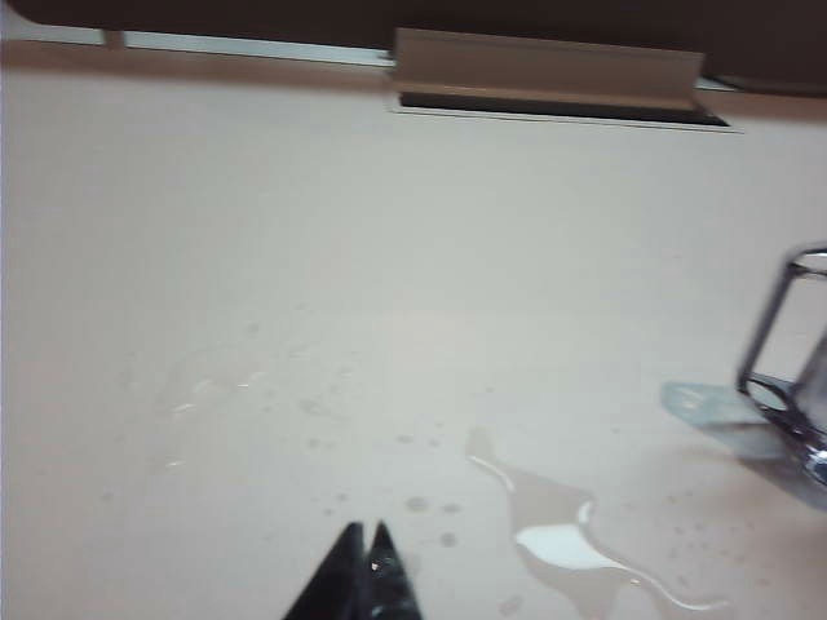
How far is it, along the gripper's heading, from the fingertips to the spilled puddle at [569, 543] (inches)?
3.7 inches
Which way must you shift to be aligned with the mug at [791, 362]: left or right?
right
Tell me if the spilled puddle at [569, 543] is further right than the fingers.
yes
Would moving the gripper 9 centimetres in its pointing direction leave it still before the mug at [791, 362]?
yes
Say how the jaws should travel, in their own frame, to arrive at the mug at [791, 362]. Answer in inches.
right: 8.6 inches, down: 4.3 inches, forward: 8.6 inches
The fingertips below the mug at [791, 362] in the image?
yes
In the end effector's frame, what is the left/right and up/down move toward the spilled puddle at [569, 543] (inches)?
right: 2.6 inches, down: 4.5 inches
